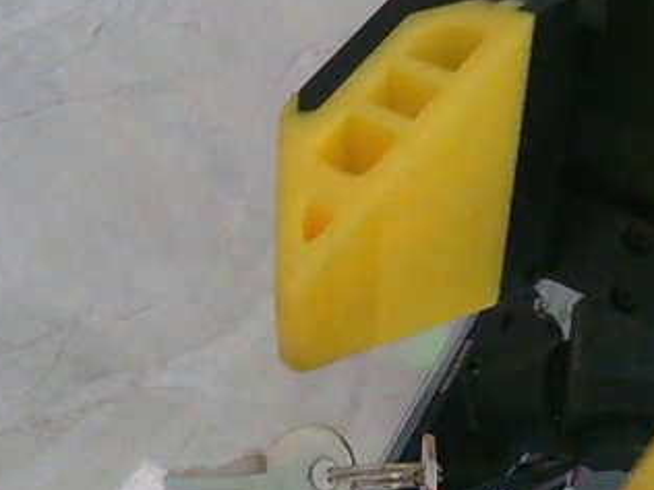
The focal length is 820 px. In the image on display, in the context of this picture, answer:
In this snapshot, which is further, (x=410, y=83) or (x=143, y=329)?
(x=143, y=329)

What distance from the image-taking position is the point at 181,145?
391 millimetres

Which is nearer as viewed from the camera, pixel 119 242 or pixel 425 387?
pixel 119 242

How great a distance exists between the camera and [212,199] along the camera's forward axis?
39.5 centimetres

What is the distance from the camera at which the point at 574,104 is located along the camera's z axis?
5.93 inches

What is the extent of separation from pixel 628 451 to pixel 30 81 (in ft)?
1.01

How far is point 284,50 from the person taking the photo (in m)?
0.45

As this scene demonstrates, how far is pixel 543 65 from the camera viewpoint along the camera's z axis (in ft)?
0.45

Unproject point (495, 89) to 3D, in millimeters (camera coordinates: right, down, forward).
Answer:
(26, -24, 127)

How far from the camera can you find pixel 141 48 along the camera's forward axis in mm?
388

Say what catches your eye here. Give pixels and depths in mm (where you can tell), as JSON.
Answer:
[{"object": "pale marbled table", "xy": [19, 222], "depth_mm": 331}, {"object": "small ring", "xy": [365, 478]}]

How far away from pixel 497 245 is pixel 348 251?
45mm

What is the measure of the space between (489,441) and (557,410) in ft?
0.16

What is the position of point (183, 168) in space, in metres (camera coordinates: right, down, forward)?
(-0.065, -0.035, 0.388)

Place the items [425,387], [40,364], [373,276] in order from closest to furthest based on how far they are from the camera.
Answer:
[373,276], [40,364], [425,387]

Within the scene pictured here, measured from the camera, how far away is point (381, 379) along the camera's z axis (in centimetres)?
44.2

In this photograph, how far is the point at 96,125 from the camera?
363 millimetres

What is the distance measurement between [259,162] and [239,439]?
0.455ft
